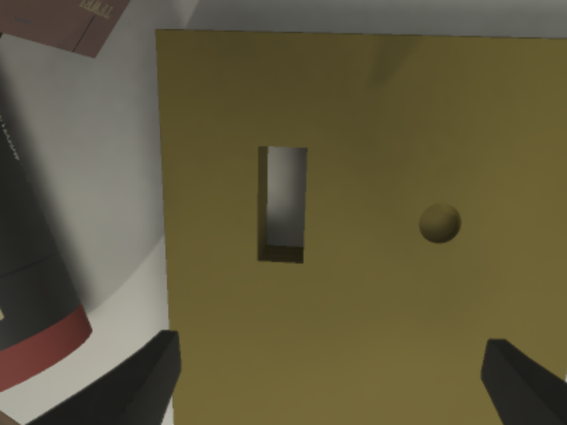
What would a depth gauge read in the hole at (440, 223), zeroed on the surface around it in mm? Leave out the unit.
6
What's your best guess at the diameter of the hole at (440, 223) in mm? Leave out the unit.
17
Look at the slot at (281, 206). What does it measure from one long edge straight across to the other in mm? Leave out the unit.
20
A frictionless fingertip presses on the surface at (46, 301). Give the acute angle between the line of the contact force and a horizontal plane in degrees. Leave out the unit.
11
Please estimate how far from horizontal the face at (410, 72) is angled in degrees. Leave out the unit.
0
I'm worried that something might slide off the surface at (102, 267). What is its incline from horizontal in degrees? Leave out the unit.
0
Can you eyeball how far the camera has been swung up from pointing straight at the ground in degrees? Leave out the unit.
13
